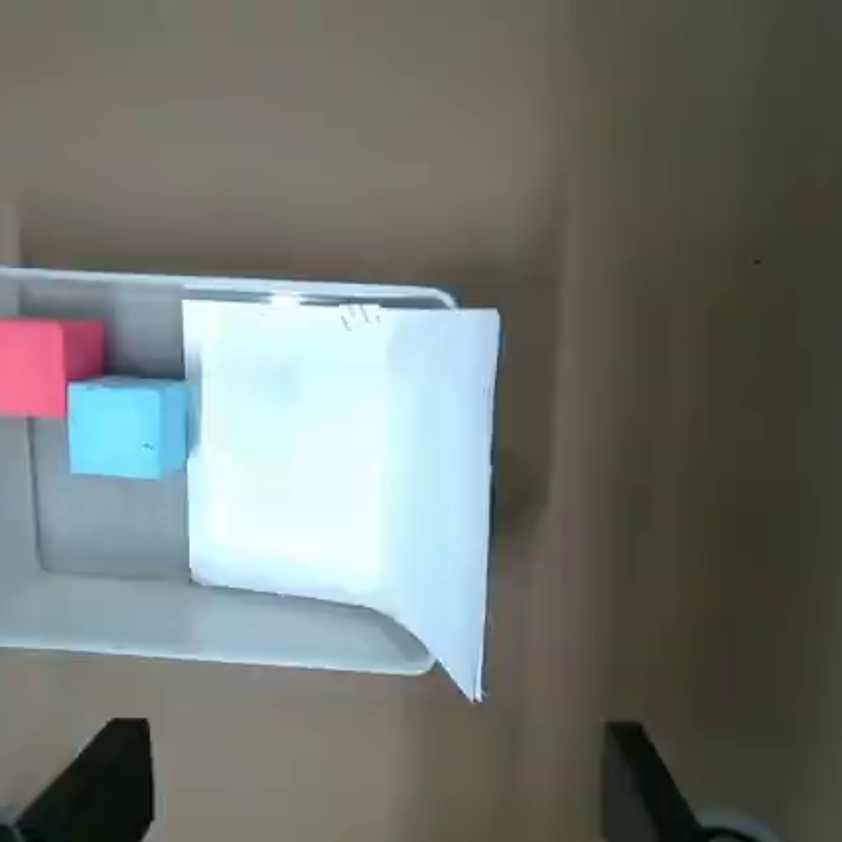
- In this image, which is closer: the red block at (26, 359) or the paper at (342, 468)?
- The red block is closer.
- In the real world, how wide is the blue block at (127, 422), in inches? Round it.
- Best guess: 3 in.
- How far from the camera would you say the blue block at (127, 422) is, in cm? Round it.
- The depth is 49 cm.
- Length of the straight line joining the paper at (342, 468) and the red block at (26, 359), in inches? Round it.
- Best guess: 9 in.
